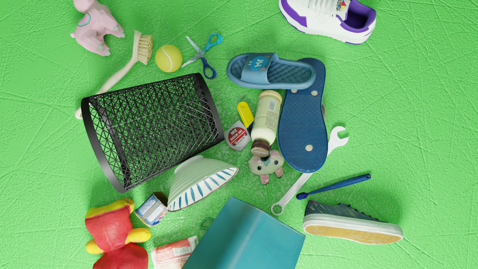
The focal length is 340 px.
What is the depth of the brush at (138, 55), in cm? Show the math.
Edge pixels: (143, 34), (81, 119)
Actual span parallel to the image plane ≈ 25.6 cm
Span in the image = √((143 − 81)² + (119 − 34)²) = 105 px
Depth = focal length × actual span ÷ span in the image = 340 × 25.6 ÷ 105 = 82.9 cm
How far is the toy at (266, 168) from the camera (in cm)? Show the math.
Edge pixels: (251, 172), (282, 157)
Actual span parallel to the image plane ≈ 8.4 cm
Span in the image = √((282 − 251)² + (172 − 157)²) = 34 px
Depth = focal length × actual span ÷ span in the image = 340 × 8.4 ÷ 34 = 84.0 cm
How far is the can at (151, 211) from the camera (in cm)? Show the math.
Edge pixels: (141, 221), (166, 197)
Actual span parallel to the image plane ≈ 7.9 cm
Span in the image = √((166 − 141)² + (221 − 197)²) = 35 px
Depth = focal length × actual span ÷ span in the image = 340 × 7.9 ÷ 35 = 76.7 cm
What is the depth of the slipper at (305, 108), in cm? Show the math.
Edge pixels: (300, 58), (304, 173)
Actual span parallel to the image plane ≈ 27.6 cm
Span in the image = √((304 − 300)² + (173 − 58)²) = 115 px
Depth = focal length × actual span ÷ span in the image = 340 × 27.6 ÷ 115 = 81.6 cm
